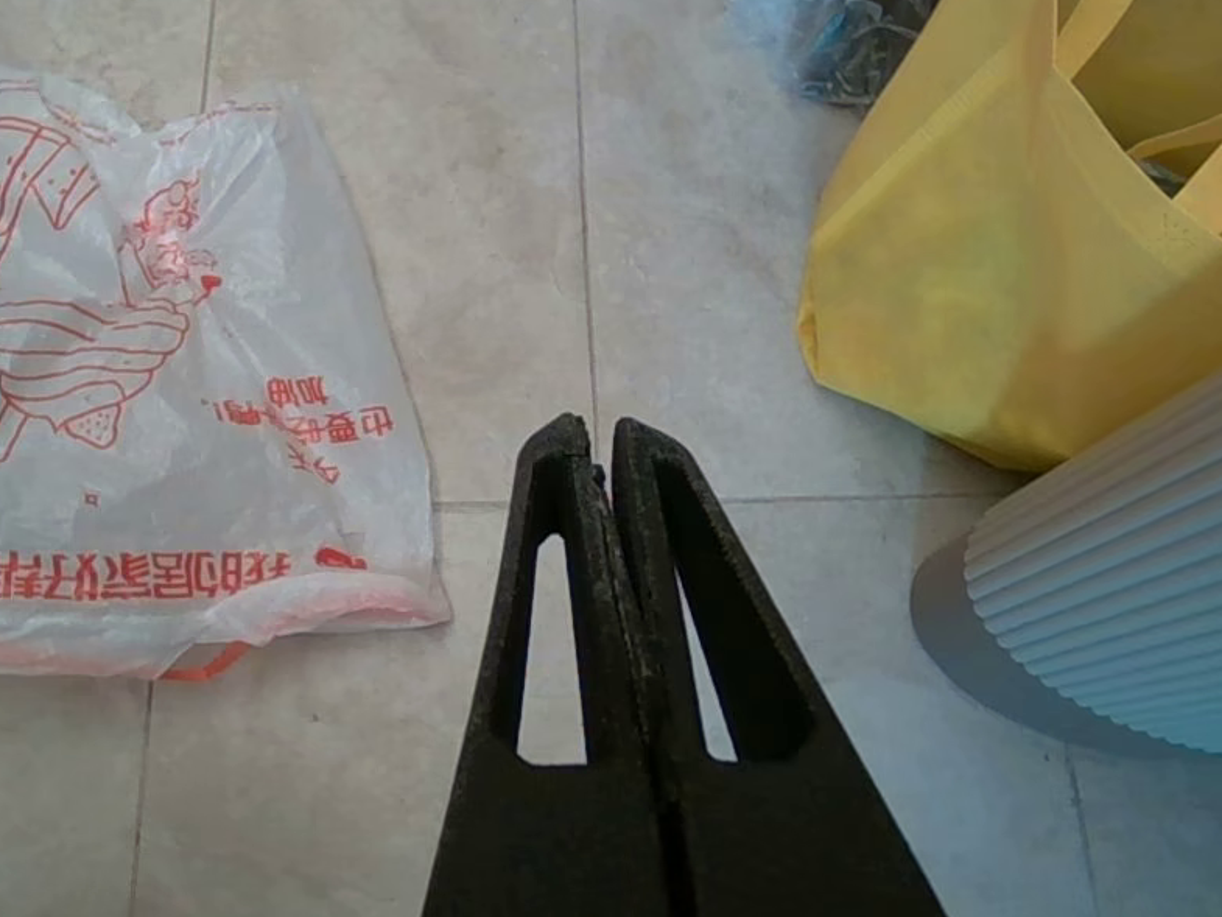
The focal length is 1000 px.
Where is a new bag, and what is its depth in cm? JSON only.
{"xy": [151, 393], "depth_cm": 62.7}
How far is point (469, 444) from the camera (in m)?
0.72
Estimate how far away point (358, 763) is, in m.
0.65
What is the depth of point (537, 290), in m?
0.76
